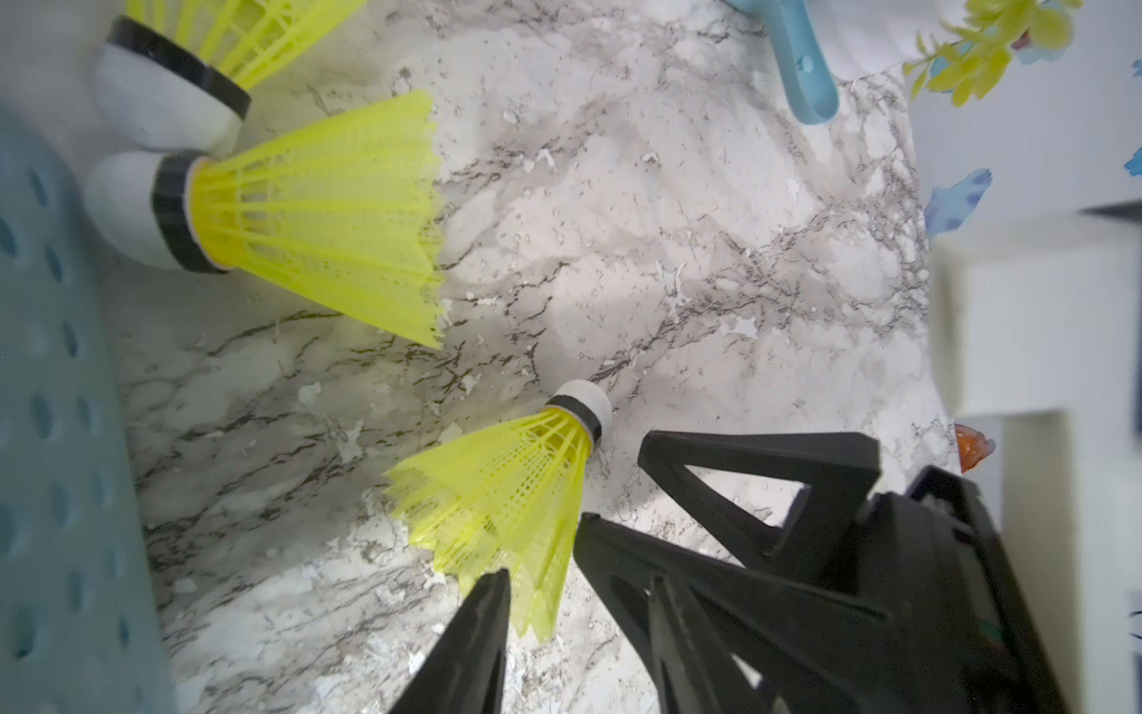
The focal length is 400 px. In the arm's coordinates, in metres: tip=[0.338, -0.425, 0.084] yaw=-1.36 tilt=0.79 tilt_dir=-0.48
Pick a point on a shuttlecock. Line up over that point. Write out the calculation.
Shuttlecock: at (188, 53)
Going straight down, the gripper lands at: (481, 525)
Gap right in the image ≈ -0.084 m
Gap up in the image ≈ 0.118 m
Image right, in the arm's axes = (cos(yaw), sin(yaw)) = (cos(-1.36), sin(-1.36)) = (0.209, -0.978)
Image up, in the arm's axes = (-sin(yaw), cos(yaw)) = (0.978, 0.209)
Move = gap right × image right + gap up × image up = -0.084 × (0.209, -0.978) + 0.118 × (0.978, 0.209) = (0.098, 0.107) m
Target = tip + move = (0.338, -0.425) + (0.098, 0.107) = (0.436, -0.318) m
Length of the move = √(0.098² + 0.107²) = 0.145 m
Lined up before the move (within 0.02 m)? 0.145 ≥ 0.02, so no
